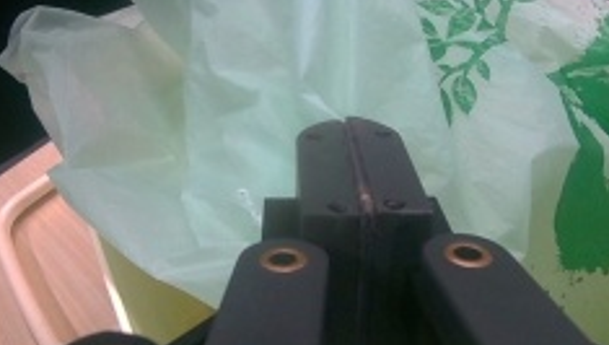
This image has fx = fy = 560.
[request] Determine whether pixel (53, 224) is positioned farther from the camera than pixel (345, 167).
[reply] Yep.
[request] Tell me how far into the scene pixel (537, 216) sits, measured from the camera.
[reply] Its depth is about 6.5 inches.
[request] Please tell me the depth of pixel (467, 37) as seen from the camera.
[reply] I'd say 6.3 inches.
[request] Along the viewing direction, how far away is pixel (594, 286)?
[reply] Pixel (594, 286) sits about 6.8 inches away.
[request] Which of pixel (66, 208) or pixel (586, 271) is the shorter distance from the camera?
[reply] The closer one is pixel (586, 271).
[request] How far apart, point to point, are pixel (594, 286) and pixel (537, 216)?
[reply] Estimated: 1.2 inches.
